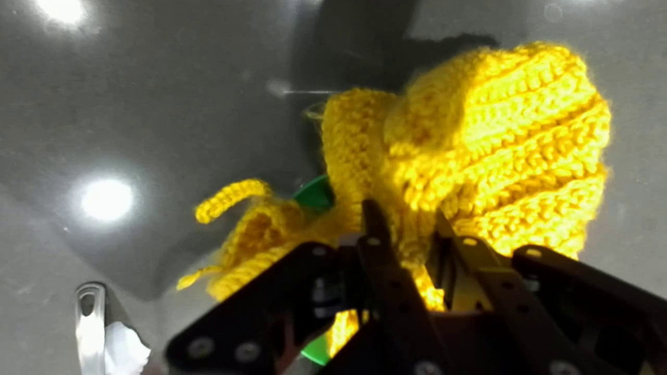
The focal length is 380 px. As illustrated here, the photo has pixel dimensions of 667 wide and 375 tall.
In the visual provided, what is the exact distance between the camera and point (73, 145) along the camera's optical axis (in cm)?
23.7

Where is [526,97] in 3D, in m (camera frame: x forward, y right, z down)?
(0.163, 0.082, -0.039)

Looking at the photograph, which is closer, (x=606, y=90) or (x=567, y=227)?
(x=567, y=227)

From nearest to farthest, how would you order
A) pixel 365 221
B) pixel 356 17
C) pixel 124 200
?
pixel 365 221
pixel 356 17
pixel 124 200

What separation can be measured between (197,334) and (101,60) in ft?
0.684

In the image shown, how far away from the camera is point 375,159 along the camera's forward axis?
0.540ft

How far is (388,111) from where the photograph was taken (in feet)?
0.578

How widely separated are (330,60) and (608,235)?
218 mm

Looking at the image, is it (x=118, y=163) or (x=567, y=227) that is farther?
(x=118, y=163)

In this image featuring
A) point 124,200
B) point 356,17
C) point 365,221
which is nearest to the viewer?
point 365,221

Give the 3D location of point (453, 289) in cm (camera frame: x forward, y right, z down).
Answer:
(12.9, 4.0, 3.4)

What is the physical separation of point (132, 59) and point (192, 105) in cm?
4.3

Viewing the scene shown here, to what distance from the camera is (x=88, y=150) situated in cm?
23.8

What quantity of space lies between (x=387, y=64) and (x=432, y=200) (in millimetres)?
114

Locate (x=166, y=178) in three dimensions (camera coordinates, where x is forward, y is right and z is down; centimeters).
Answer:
(24.3, -10.7, -0.6)

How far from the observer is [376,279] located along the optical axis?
0.099m

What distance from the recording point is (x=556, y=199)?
0.533 feet

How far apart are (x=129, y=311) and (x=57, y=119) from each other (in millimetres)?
133

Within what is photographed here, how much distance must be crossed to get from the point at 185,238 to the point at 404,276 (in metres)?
0.191

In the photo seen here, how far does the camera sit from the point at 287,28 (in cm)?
22.6

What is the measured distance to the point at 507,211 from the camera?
0.162 metres

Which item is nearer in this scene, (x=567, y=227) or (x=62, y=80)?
(x=567, y=227)

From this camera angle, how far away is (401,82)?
0.766 ft
